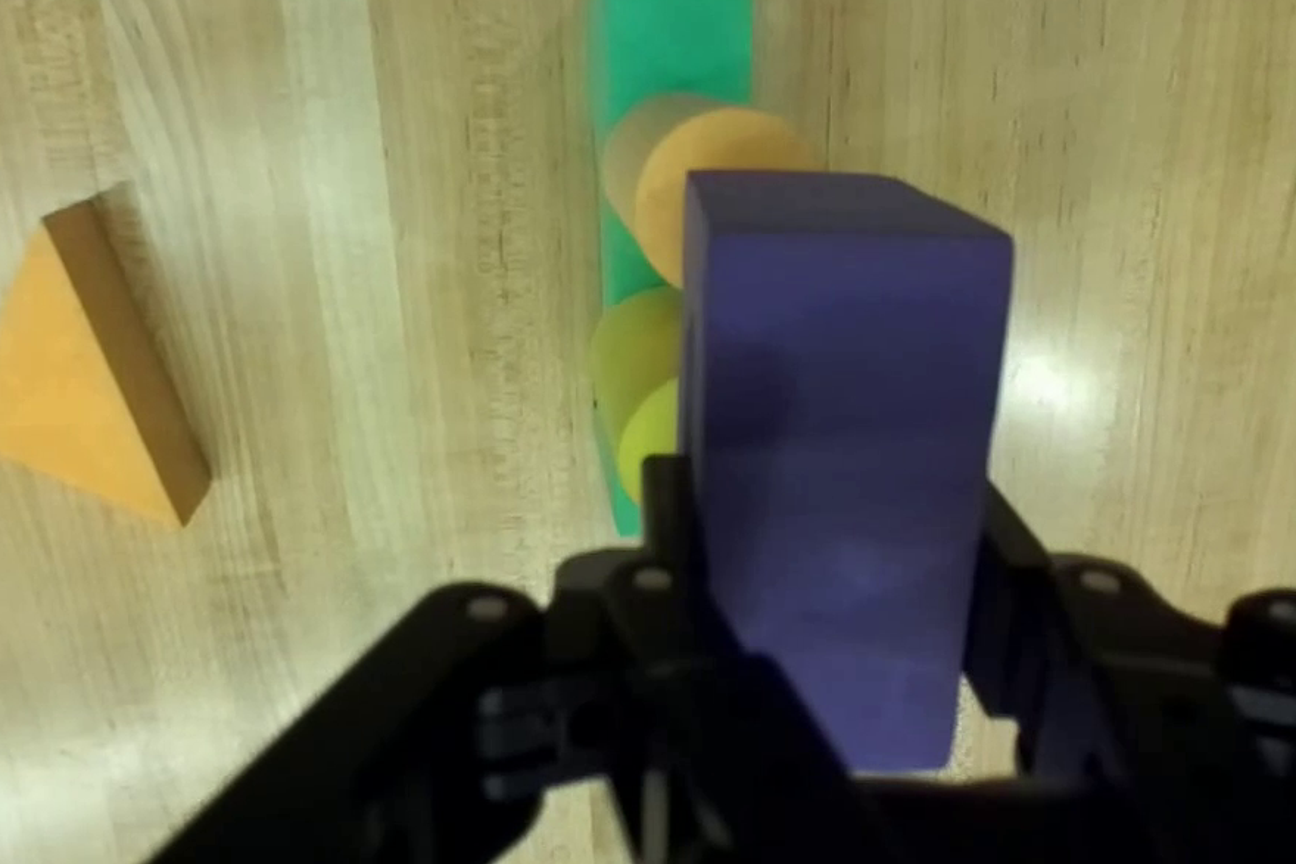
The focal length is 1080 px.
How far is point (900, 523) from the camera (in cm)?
14.4
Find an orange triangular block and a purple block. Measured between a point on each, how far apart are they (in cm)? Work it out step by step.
Orange triangular block: at (68, 389), depth ≈ 32.7 cm
Purple block: at (856, 440), depth ≈ 14.1 cm
Difference across the image ≈ 19.8 cm
Depth difference = 32.7 - 14.1 = 18.6 cm
Straight-line distance = √(difference across the image² + depth difference²) = √(19.8² + 18.6²) = 27.2 cm
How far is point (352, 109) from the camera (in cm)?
34.6
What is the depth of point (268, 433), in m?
0.378
